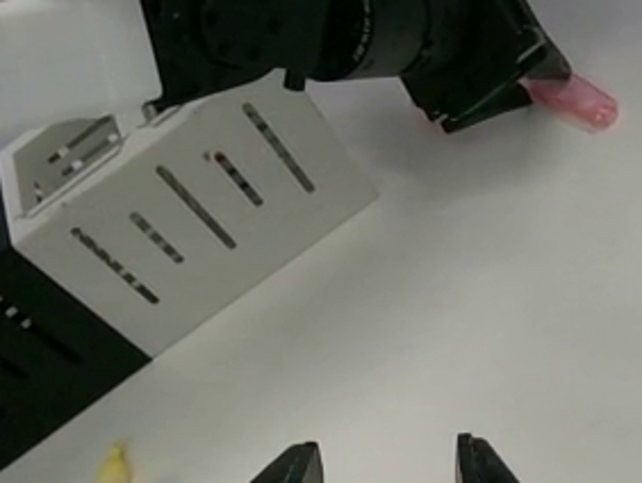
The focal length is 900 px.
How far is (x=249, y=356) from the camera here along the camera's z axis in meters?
0.568

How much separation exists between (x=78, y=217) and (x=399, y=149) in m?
0.215

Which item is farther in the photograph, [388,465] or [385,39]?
[388,465]

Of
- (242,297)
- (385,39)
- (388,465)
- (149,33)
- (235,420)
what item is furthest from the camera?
(242,297)

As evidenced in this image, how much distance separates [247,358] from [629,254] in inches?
9.52

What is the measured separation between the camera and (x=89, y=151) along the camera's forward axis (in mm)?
615

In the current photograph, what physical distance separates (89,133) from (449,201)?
0.776ft

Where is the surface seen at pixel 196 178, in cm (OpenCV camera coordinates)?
(-7.2, -3.5, 54.8)

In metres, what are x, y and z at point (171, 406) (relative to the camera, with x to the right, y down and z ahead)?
(-0.094, 0.105, 0.576)

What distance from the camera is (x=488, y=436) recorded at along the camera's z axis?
1.454 ft

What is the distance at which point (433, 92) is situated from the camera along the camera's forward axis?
1.640ft

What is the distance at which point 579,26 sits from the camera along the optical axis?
608mm

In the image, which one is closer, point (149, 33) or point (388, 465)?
point (149, 33)

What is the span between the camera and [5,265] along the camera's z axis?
53.9 centimetres

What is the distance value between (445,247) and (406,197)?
5.8cm

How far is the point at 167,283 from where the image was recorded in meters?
0.583

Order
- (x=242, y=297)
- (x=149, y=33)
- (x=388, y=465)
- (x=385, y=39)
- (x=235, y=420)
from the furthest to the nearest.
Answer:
(x=242, y=297), (x=235, y=420), (x=388, y=465), (x=385, y=39), (x=149, y=33)

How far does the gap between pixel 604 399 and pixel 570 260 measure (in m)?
0.092

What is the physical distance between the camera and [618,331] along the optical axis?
0.442m

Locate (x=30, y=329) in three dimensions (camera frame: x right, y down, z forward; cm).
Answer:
(-17.6, 5.5, 56.7)

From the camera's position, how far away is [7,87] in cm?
34.5

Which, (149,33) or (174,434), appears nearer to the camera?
(149,33)

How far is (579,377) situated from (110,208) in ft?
0.930
